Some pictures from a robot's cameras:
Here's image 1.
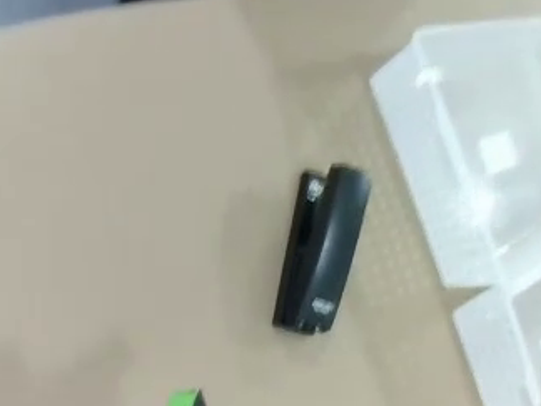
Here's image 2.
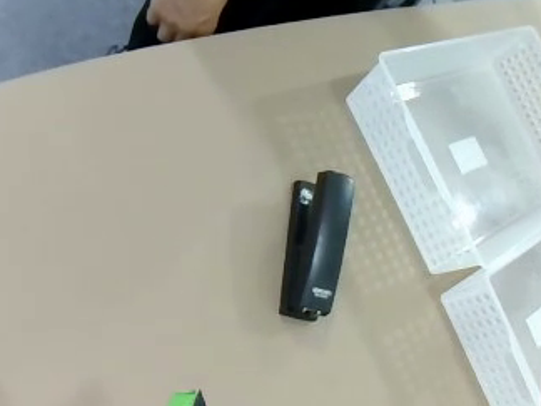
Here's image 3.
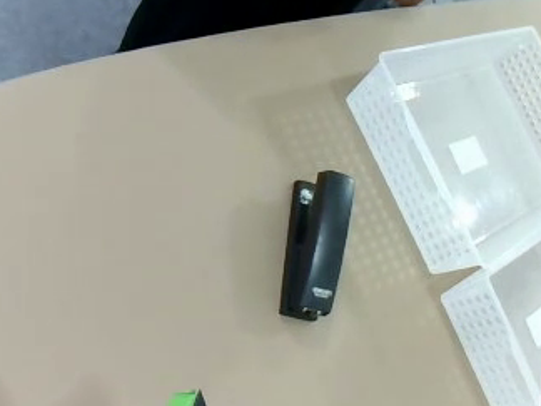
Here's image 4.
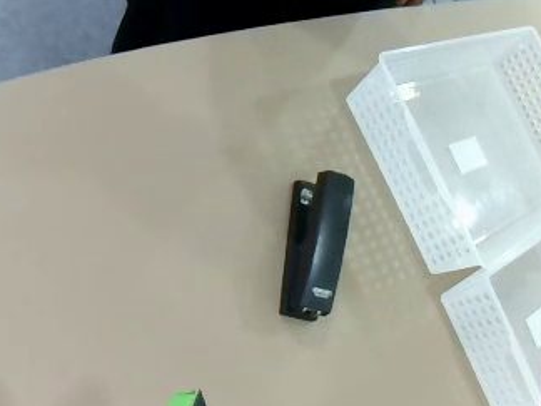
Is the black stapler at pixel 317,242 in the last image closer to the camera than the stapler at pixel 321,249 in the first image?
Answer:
No.
